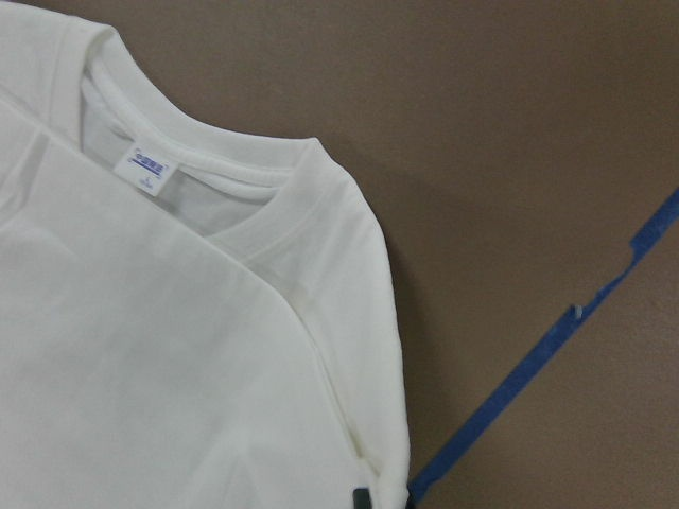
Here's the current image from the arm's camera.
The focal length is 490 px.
Q: Depth reading at the spot at (317, 208)?
A: 10.8 in
Q: How far off is the spot at (661, 435) from whoever took this picture?
A: 9.8 in
Q: depth from camera for the spot at (525, 105)
A: 10.5 in
Q: i need the depth for the spot at (476, 163)
A: 10.6 in
Q: Tell me the distance between the camera and the spot at (438, 120).
A: 10.8 in
Q: How far away does the spot at (142, 253) sit from the point where this was shot?
A: 11.8 in
Q: Check: the spot at (271, 211) nearer than 5 in to camera? (Y/N)
A: N
